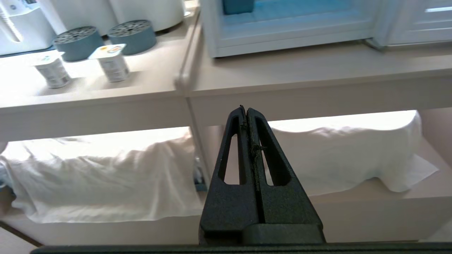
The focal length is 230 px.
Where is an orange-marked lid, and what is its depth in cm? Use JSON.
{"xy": [111, 50], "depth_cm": 48.4}
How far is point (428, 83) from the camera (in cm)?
43.9
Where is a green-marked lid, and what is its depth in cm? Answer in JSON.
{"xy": [51, 70], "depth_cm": 49.1}
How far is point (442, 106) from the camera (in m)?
0.479
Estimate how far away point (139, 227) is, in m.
0.875
